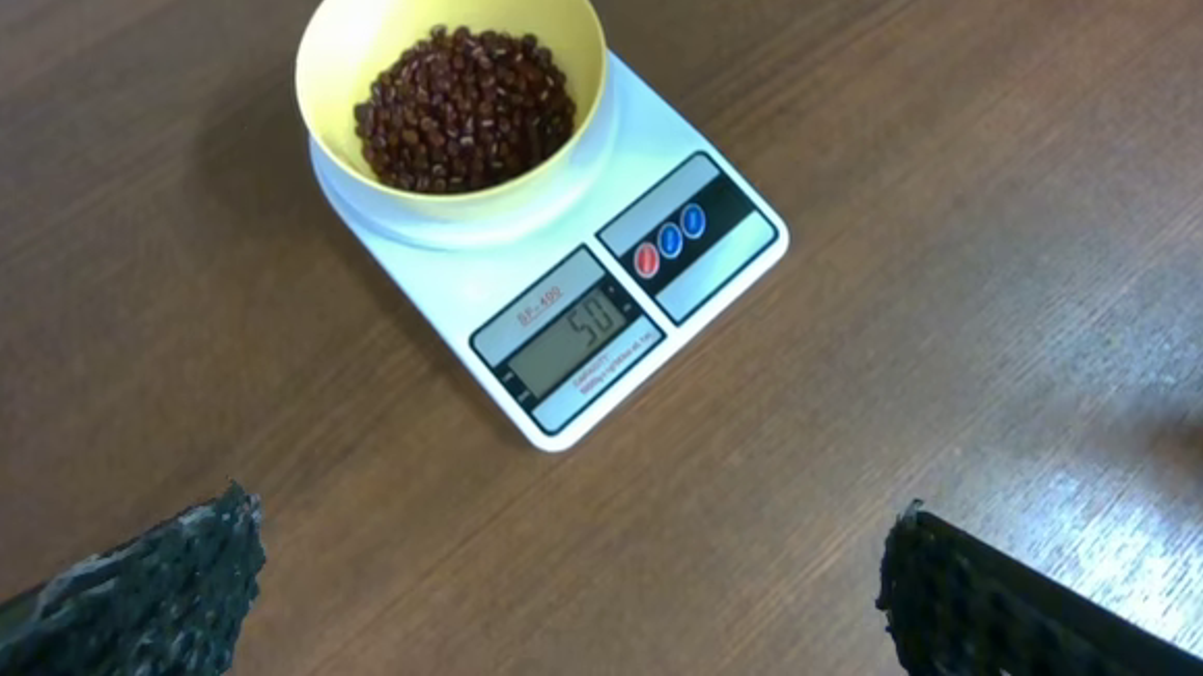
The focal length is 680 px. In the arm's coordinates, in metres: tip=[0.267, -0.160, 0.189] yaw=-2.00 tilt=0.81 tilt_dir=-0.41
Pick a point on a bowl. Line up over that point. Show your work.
Bowl: at (453, 54)
Where the gripper would land: (589, 547)
Offset right in the image ≈ -0.061 m
Offset up in the image ≈ 0.207 m
Image right, in the arm's axes = (cos(yaw), sin(yaw)) = (cos(-2.00), sin(-2.00)) = (-0.416, -0.909)
Image up, in the arm's axes = (-sin(yaw), cos(yaw)) = (0.909, -0.416)
Move = offset right × image right + offset up × image up = -0.061 × (-0.416, -0.909) + 0.207 × (0.909, -0.416) = (0.214, -0.031) m
Target = tip + move = (0.267, -0.160) + (0.214, -0.031) = (0.481, -0.191) m
Length of the move = √(0.214² + (-0.031)²) = 0.216 m
Lined up before moving (within 0.02 m)? 0.216 ≥ 0.02, so no
